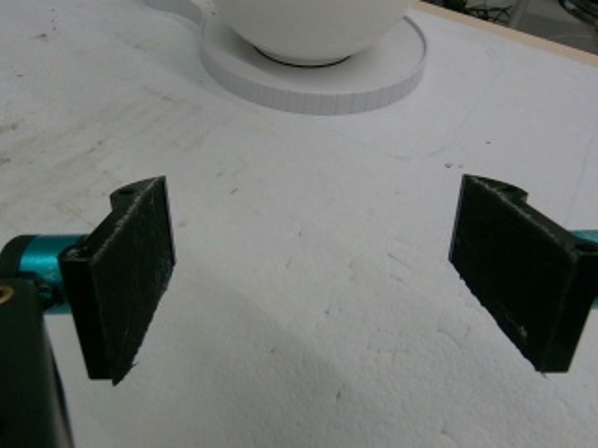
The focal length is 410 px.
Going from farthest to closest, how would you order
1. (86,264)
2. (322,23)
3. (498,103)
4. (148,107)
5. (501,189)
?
(498,103) → (148,107) → (322,23) → (501,189) → (86,264)

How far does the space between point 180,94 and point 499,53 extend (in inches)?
9.84

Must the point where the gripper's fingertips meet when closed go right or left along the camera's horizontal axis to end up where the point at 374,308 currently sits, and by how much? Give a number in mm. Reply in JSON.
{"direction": "right", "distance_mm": 28}

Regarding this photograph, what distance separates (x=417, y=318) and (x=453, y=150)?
118mm

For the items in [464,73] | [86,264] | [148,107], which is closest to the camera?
[86,264]

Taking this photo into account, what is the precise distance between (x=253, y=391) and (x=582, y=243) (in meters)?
0.112

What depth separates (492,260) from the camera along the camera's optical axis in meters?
0.098

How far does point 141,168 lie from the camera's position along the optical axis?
214 mm

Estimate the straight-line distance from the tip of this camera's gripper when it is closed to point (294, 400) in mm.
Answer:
65

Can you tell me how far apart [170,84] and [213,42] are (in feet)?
0.151

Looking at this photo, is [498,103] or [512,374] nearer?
[512,374]

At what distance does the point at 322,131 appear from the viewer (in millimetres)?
246

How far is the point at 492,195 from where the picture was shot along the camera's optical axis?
0.098 metres

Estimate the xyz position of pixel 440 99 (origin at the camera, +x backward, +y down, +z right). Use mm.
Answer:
(-278, -84, 95)

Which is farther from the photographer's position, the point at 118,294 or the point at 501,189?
the point at 501,189

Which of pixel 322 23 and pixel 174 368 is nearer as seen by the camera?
pixel 174 368

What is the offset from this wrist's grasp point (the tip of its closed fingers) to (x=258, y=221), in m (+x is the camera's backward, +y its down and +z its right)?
(-0.084, -0.008, -0.023)

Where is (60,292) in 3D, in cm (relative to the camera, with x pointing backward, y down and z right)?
(-7.5, 1.3, -4.5)

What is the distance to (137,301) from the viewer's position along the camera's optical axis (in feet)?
0.282

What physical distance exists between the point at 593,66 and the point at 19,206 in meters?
0.402

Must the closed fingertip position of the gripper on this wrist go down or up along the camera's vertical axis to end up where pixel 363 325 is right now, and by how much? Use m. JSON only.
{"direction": "down", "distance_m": 0.035}

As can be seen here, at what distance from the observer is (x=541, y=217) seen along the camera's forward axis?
89 mm

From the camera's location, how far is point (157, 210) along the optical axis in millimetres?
101

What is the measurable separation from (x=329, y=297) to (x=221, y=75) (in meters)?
0.173

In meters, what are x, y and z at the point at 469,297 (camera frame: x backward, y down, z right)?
(-0.178, 0.032, 0.073)

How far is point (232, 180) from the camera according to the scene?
21.3 cm

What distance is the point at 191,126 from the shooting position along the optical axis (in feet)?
0.788
